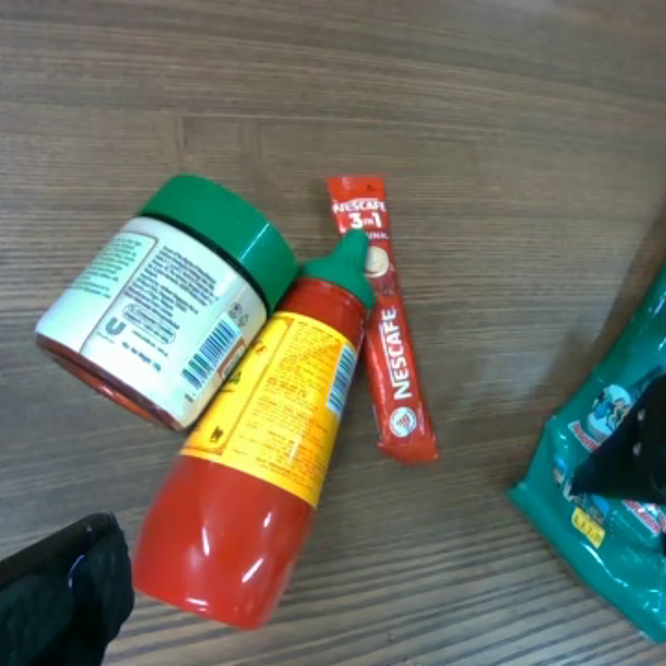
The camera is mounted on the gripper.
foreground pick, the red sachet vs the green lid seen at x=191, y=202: the green lid
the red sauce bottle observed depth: 21.0 cm
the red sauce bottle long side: 17.7 cm
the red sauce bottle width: 4.9 cm
